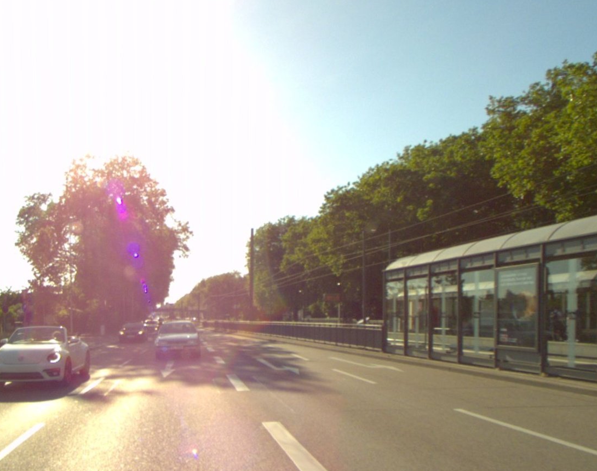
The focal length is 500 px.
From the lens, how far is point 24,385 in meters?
9.27

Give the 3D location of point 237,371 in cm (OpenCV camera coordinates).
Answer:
(-180, 397, 1443)

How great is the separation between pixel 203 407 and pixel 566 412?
228 inches

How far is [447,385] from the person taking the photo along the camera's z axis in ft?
39.4

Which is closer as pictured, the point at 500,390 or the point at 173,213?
the point at 500,390

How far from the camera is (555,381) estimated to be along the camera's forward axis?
37.6 ft

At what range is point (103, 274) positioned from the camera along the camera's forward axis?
146ft

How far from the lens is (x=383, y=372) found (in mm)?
14410

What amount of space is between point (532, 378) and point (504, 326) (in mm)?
1274

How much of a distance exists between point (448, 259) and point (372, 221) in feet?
137

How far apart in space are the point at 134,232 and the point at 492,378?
3645 cm

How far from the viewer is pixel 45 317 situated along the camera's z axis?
4225 cm

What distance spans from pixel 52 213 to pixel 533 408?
46.1m

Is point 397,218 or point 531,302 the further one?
point 397,218

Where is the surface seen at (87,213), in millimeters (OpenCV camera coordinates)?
(-18327, -2295, 41480)

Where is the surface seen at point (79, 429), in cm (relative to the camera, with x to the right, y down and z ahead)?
(-322, 284, 659)

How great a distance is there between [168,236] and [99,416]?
45637 millimetres

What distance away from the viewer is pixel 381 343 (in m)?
18.4

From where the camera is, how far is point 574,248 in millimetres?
11363

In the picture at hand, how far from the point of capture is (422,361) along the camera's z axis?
16.1m

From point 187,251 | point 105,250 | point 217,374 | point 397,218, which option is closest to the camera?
point 217,374

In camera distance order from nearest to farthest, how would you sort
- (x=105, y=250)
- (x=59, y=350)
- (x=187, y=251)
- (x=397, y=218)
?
(x=59, y=350) → (x=105, y=250) → (x=187, y=251) → (x=397, y=218)

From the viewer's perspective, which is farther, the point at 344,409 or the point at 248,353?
the point at 248,353
